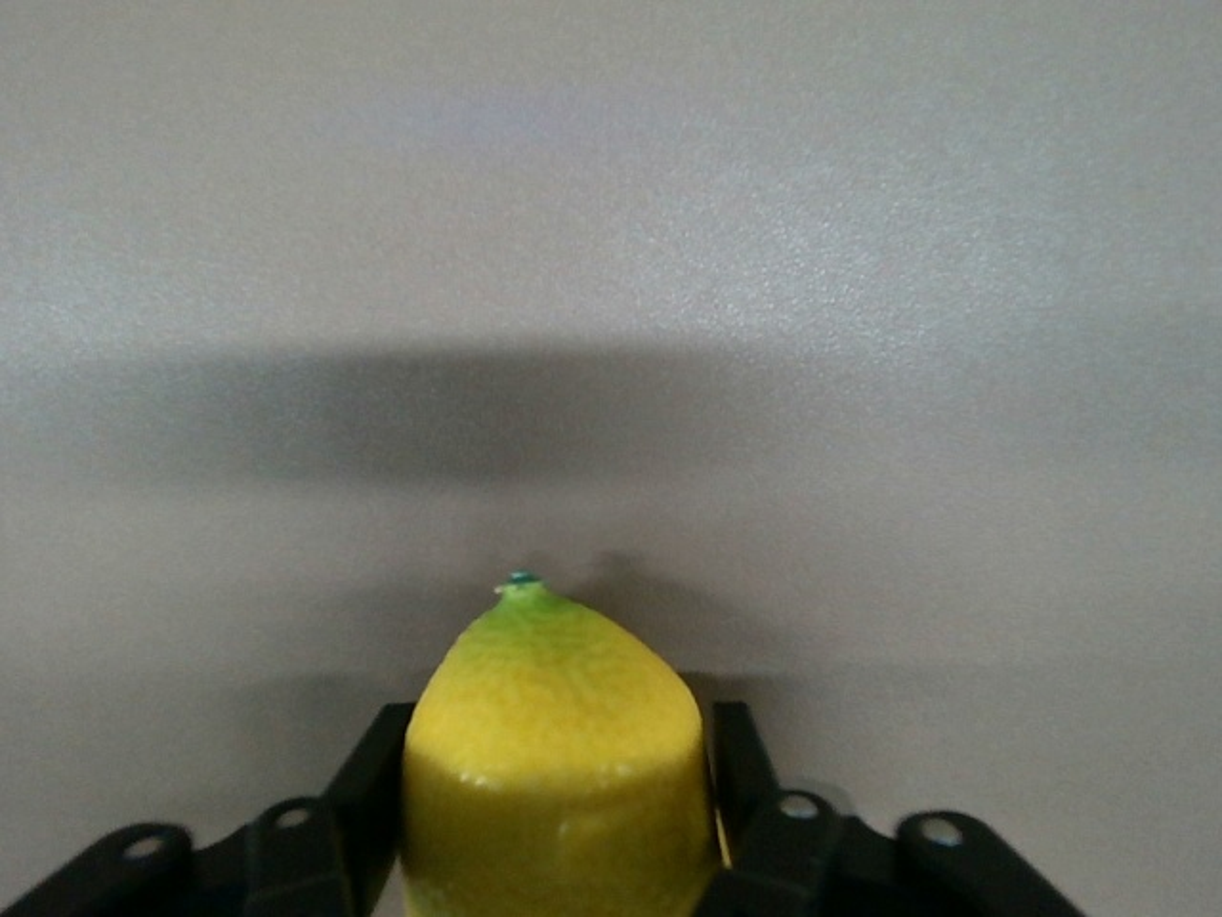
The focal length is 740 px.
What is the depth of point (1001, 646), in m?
0.16
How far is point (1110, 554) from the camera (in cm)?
15.4
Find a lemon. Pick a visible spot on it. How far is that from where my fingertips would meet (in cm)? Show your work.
Where the fingertips would meet: pixel (566, 730), depth: about 16.4 cm
Lemon: pixel (558, 774), depth: about 11.3 cm
Forward = object depth - fingertip depth = 11.3 - 16.4 = -5.1 cm
Right of the fingertips: about 0.2 cm
Down from the fingertips: about -1.2 cm
Distance = sqrt(forward^2 + right^2 + down^2) = sqrt((-5.1)^2 + 0.2^2 + (-1.2)^2) = 5.2 cm
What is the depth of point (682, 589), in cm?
16.1
